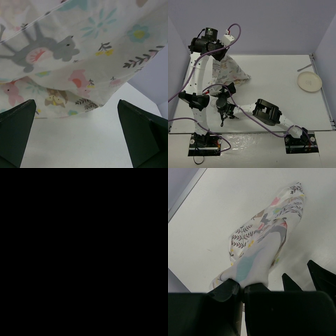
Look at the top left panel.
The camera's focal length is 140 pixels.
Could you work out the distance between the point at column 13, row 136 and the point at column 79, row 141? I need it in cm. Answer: 20.9 cm
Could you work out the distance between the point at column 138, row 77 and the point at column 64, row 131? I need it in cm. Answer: 56.7 cm
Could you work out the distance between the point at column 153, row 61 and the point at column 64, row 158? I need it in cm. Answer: 59.0 cm
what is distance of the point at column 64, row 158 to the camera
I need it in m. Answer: 0.239 m
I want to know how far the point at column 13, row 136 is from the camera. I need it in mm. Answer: 97 mm
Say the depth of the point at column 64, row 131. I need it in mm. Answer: 270 mm
